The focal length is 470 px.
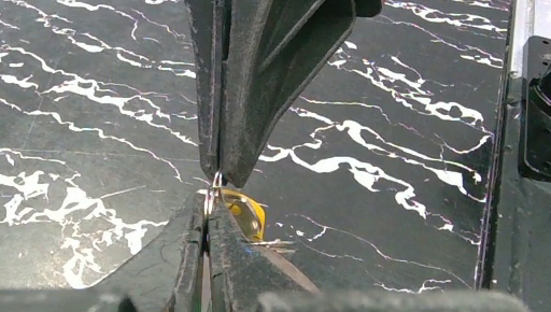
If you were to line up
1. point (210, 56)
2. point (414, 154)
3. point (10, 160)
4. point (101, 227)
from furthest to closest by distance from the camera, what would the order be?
point (414, 154)
point (10, 160)
point (101, 227)
point (210, 56)

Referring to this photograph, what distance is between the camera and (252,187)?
0.314 m

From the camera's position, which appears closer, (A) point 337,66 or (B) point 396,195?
(B) point 396,195

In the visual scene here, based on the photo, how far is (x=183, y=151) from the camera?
32.7 centimetres

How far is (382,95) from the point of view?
404 mm

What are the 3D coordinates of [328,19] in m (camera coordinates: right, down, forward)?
(0.019, -0.050, 0.174)

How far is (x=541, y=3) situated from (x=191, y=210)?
1.817 ft

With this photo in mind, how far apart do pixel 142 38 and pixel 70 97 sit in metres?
0.101

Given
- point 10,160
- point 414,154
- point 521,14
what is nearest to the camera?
point 10,160

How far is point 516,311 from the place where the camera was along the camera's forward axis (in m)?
0.035

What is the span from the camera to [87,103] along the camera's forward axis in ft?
1.139

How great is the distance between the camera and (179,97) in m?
0.367

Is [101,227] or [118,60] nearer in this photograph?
[101,227]

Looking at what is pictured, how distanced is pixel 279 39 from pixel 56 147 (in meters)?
0.228

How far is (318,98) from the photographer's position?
0.390 meters

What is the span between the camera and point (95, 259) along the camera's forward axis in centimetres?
25.9

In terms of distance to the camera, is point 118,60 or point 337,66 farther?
point 337,66

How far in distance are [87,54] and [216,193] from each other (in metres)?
0.300

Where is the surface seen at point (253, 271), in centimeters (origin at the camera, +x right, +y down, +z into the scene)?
(-0.4, 2.1, 8.7)

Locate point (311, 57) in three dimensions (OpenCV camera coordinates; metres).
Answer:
(0.012, -0.035, 0.170)

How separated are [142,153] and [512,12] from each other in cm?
43.8

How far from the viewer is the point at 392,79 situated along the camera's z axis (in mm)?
421

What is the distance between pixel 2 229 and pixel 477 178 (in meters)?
0.320
